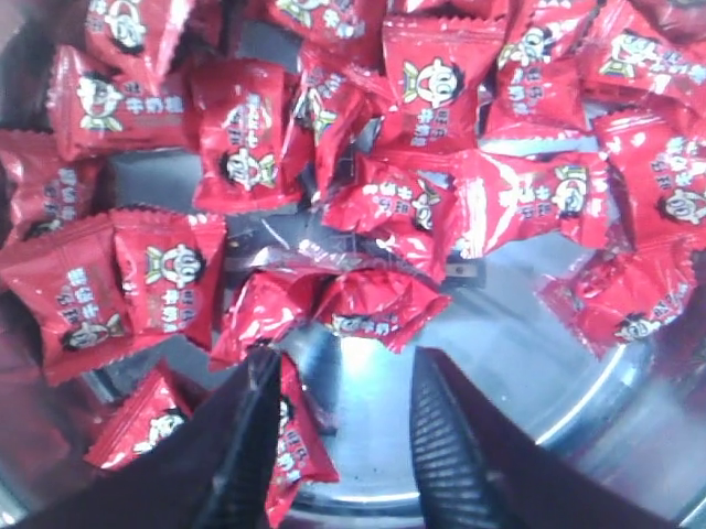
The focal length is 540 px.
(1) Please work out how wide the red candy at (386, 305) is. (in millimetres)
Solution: 20 mm
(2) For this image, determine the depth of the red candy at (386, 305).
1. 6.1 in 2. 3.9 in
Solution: 1
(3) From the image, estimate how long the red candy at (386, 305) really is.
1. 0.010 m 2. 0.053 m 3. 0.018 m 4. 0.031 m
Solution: 4
